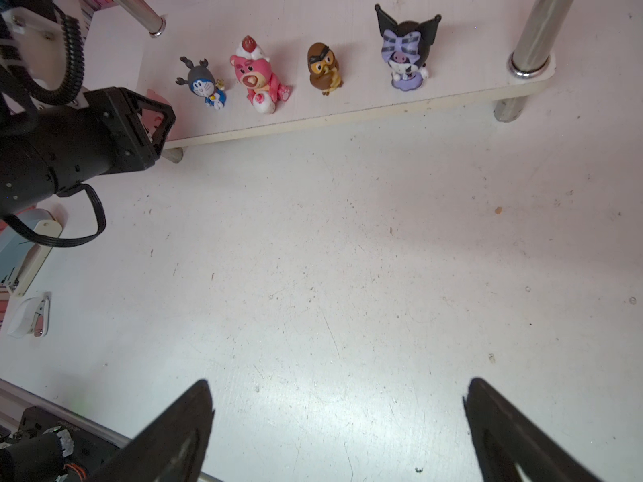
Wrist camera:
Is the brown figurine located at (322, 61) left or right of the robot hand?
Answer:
left
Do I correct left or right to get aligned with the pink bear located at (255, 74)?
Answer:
left
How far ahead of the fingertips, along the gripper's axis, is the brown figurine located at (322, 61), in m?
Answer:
~0.240 metres
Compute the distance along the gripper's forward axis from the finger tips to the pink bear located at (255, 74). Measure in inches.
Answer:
~10.0 inches
